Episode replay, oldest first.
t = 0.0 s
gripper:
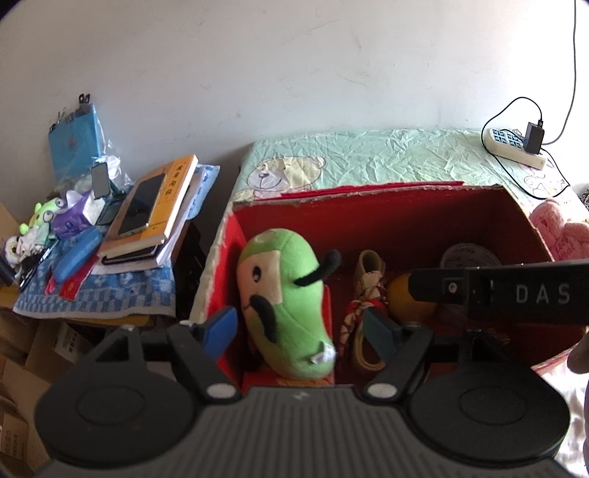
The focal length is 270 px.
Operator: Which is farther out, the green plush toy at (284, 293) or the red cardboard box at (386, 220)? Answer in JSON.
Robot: {"result": "red cardboard box"}
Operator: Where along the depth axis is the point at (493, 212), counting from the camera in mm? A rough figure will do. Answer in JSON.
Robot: {"result_mm": 252}
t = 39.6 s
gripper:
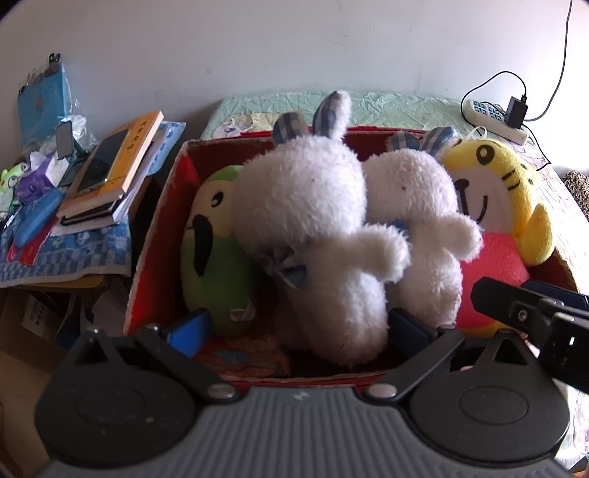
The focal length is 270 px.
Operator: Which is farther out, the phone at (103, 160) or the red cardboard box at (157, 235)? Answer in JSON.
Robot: {"result": "phone"}
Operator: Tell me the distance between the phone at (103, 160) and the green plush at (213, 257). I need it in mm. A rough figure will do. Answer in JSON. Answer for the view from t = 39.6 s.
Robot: {"result_mm": 401}
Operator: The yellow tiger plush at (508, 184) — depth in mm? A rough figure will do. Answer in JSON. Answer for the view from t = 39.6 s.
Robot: {"result_mm": 153}
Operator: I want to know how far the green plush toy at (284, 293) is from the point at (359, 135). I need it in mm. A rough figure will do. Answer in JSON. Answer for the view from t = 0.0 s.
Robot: {"result_mm": 519}
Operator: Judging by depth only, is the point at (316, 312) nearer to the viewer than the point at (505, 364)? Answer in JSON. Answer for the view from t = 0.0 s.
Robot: {"result": false}
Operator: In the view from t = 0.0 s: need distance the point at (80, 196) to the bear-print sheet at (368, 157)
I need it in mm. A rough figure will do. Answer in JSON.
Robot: {"result_mm": 707}
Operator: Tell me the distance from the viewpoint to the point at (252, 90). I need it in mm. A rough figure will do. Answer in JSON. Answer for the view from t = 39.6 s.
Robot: {"result_mm": 562}
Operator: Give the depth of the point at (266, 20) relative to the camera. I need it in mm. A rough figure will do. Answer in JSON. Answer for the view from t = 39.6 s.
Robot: {"result_mm": 427}
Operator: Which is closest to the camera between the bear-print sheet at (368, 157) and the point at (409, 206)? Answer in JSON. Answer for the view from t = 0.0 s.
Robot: {"result": "point at (409, 206)"}
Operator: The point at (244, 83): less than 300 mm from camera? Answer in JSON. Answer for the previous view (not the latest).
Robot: {"result": false}
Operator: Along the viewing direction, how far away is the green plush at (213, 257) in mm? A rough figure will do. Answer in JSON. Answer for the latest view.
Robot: {"result_mm": 164}
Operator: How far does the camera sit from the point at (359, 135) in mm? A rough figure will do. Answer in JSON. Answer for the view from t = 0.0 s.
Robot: {"result_mm": 602}
